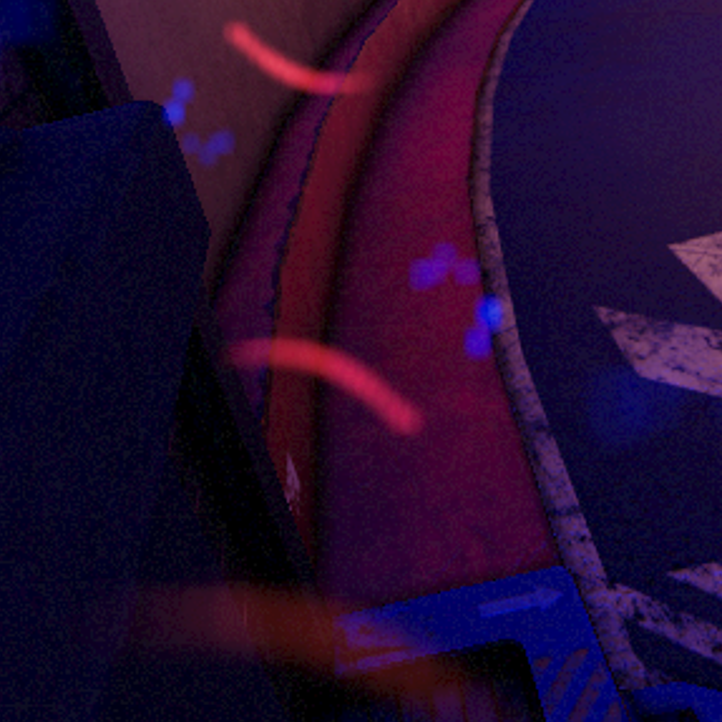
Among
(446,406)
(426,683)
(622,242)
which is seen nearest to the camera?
(426,683)

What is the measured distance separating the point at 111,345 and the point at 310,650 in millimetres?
3826

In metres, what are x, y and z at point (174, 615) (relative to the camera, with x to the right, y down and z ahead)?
(-0.49, 0.63, 2.23)

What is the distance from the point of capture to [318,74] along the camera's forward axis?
39.4 ft

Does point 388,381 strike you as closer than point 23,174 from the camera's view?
No

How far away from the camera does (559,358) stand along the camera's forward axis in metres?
7.44

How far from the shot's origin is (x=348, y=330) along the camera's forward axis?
836 cm

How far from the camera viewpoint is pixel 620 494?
20.1 feet

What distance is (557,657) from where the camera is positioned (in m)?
4.79

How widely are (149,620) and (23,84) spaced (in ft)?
6.30

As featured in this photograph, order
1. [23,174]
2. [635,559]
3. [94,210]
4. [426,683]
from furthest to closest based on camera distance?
[635,559] → [426,683] → [23,174] → [94,210]

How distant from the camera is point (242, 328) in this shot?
639 centimetres

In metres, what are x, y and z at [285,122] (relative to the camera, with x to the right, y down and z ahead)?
(-1.03, -3.24, 10.39)

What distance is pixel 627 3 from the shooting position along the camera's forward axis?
1573 centimetres

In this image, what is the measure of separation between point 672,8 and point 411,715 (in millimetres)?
14198

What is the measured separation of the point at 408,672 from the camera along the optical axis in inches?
198

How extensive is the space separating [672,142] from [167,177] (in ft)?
32.0

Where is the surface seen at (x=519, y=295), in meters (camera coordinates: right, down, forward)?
(1.59, -0.73, 8.37)

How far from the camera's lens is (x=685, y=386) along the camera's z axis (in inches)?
268

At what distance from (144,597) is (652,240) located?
7674 millimetres

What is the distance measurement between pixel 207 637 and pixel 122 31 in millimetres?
4824

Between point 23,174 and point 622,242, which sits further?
point 622,242
